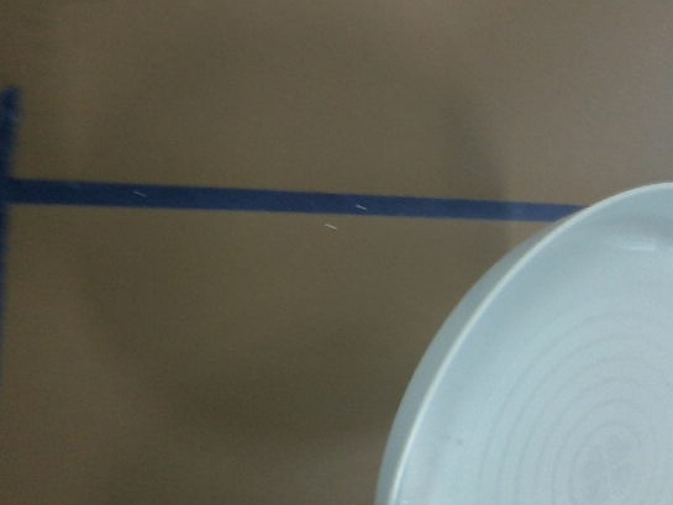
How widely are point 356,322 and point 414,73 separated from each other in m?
0.114

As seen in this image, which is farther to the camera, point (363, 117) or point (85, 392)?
point (363, 117)

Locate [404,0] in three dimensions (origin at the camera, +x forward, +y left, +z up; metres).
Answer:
(0.246, -0.029, 0.109)

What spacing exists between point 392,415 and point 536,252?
13.3 cm

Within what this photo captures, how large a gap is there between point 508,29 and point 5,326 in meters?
0.246

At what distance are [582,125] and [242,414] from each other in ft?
0.702

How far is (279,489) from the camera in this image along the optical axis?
0.253 meters

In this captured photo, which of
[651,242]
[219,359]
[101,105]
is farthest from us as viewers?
[219,359]

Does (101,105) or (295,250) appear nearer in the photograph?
(101,105)

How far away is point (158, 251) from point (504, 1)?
19.1 cm

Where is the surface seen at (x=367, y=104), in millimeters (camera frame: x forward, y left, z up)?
(246, -13, 64)

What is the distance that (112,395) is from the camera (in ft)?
0.734

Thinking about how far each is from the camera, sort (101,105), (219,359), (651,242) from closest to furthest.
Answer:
(651,242), (101,105), (219,359)

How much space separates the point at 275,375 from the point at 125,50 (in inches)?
5.61

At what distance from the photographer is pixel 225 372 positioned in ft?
0.782

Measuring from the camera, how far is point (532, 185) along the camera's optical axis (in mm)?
281

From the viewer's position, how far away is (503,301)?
0.559 feet

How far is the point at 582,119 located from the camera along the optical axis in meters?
0.286

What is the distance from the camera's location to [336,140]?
0.799ft

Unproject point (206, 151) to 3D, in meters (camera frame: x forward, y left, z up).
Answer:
(0.226, 0.051, 0.040)

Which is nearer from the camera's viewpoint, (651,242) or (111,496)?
(651,242)

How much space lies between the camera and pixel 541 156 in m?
0.280

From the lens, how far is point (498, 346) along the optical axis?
17.3 cm
